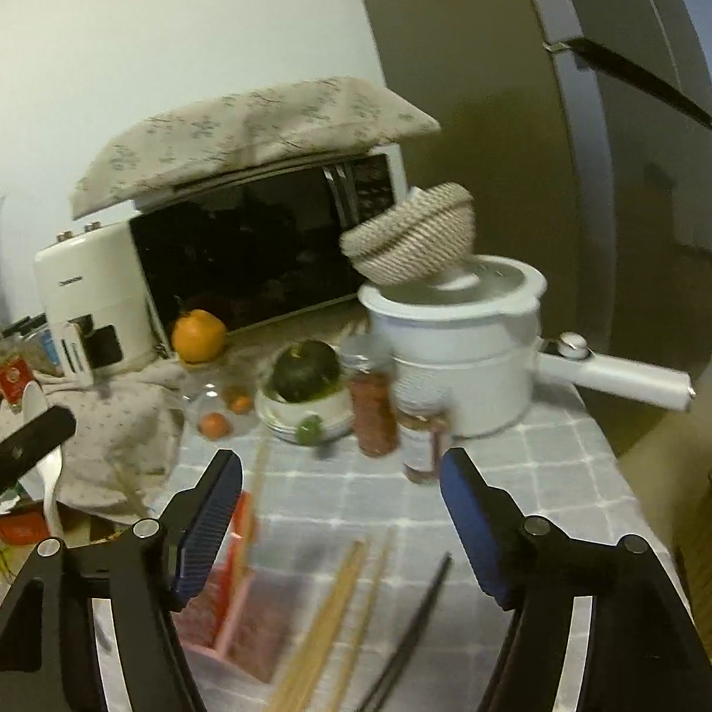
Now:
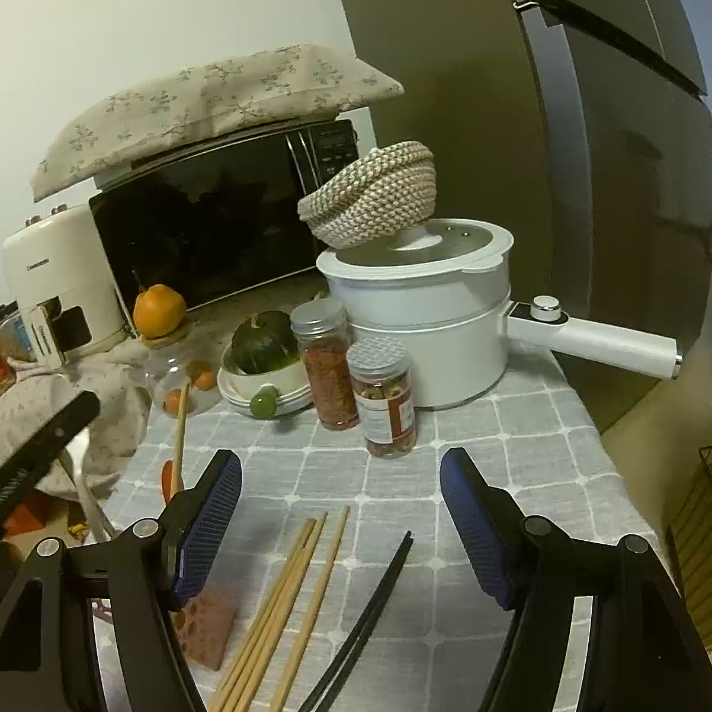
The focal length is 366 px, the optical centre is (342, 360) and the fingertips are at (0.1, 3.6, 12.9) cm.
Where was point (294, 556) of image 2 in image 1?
[340, 575]
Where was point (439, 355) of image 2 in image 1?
[475, 389]
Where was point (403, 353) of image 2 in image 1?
[446, 389]
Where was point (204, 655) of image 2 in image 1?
[257, 669]
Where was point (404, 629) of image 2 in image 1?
[446, 641]
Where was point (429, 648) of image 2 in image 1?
[470, 657]
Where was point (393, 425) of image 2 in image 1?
[433, 454]
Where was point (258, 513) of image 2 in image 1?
[304, 535]
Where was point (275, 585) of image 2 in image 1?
[324, 603]
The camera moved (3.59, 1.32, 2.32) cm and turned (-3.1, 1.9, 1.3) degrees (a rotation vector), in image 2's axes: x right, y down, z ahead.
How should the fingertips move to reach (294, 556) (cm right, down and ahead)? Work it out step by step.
In image 1: (340, 575)
Lens distortion: too large to triangulate
Estimated depth ≈ 28.8 cm
Right of the camera ≈ -4.2 cm
Down from the camera ≈ 17.3 cm
From the fingertips = (right, down, depth) - fingertips = (-4.2, 17.3, 28.8) - (0.1, 3.6, 12.9) = (-4.3, 13.7, 15.9) cm
Between the fingers? no
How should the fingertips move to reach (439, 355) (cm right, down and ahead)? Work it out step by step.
In image 1: (475, 389)
Lens distortion: too large to triangulate
Estimated depth ≈ 36.7 cm
Right of the camera ≈ 10.0 cm
Down from the camera ≈ -0.5 cm
From the fingertips = (right, down, depth) - fingertips = (10.0, -0.5, 36.7) - (0.1, 3.6, 12.9) = (9.9, -4.1, 23.8) cm
Between the fingers? no
